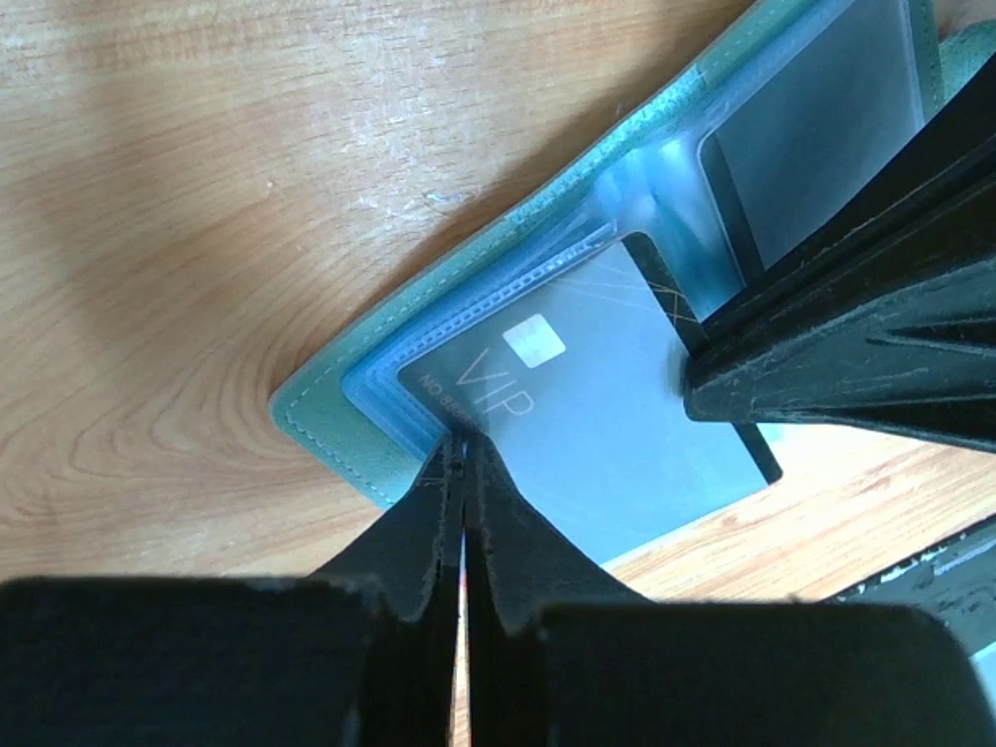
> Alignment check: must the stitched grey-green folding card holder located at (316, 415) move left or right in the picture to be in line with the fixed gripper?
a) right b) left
a
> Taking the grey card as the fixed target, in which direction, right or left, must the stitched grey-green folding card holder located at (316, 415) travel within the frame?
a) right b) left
a
